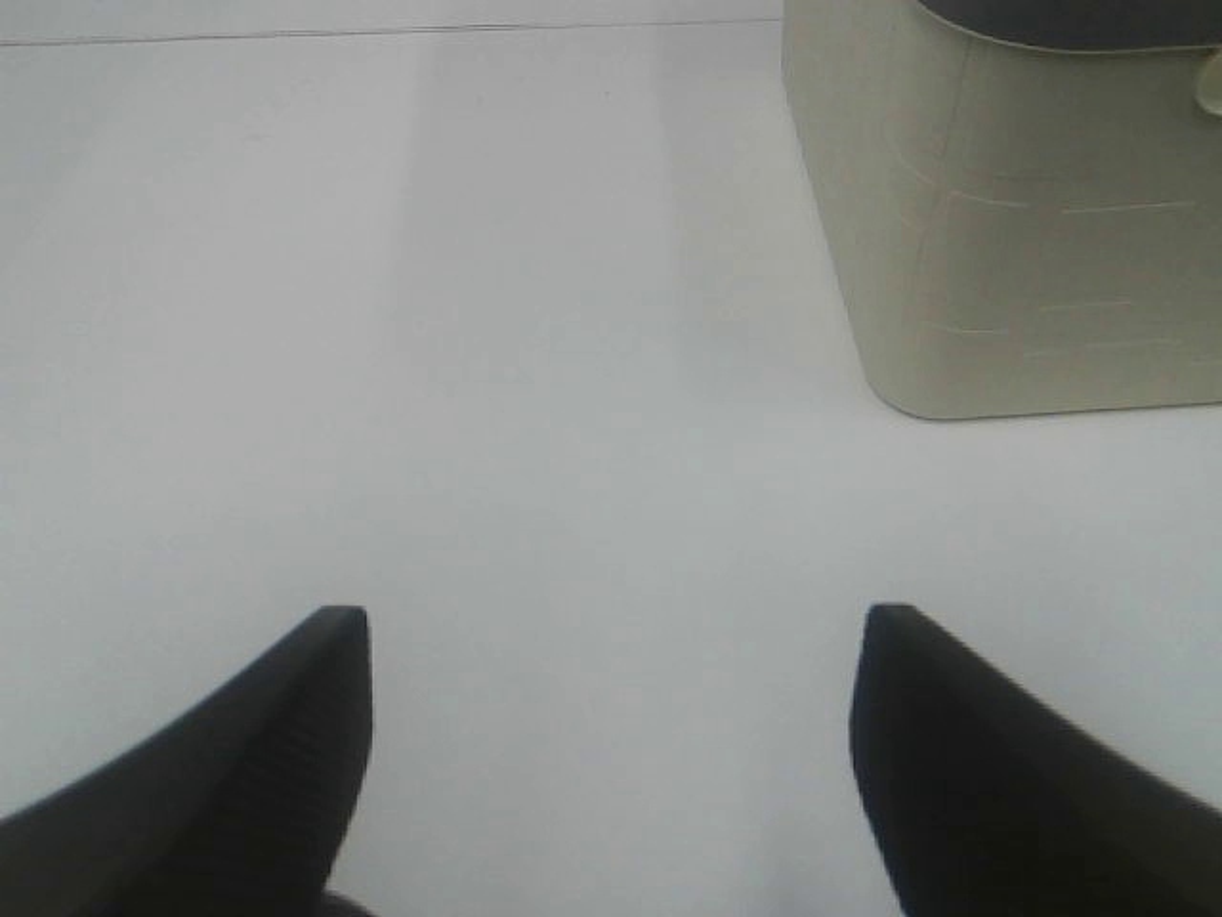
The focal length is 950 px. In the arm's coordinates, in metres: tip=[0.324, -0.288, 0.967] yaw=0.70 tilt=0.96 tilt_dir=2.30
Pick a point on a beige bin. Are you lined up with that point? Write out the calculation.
Beige bin: pixel (1012, 230)
Spot straight below the gripper: below the image
Gap right in the image ~ 0.146 m
Gap up in the image ~ 0.212 m
Image right, in the arm's axes = (cos(yaw), sin(yaw)) = (cos(0.70), sin(0.70)) = (0.765, 0.644)
Image up, in the arm's axes = (-sin(yaw), cos(yaw)) = (-0.644, 0.765)
Move = gap right * image right + gap up * image up = 0.146 * (0.765, 0.644) + 0.212 * (-0.644, 0.765) = (-0.025, 0.256) m
Goal = tip + move = (0.324, -0.288) + (-0.025, 0.256) = (0.299, -0.032) m
Length of the move = sqrt((-0.025)**2 + 0.256**2) = 0.257 m
Lined up (within 0.02 m)? 0.257 >= 0.02, so no
